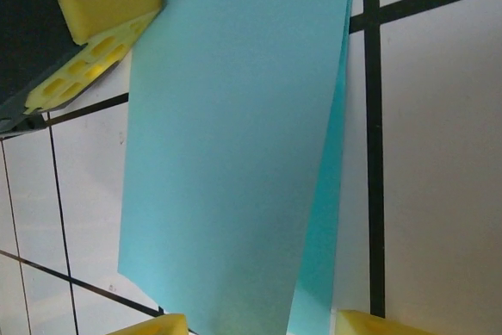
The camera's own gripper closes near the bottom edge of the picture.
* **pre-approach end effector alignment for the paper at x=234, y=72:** 8 millimeters to the left and 62 millimeters up
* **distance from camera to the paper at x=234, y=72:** 110 millimeters
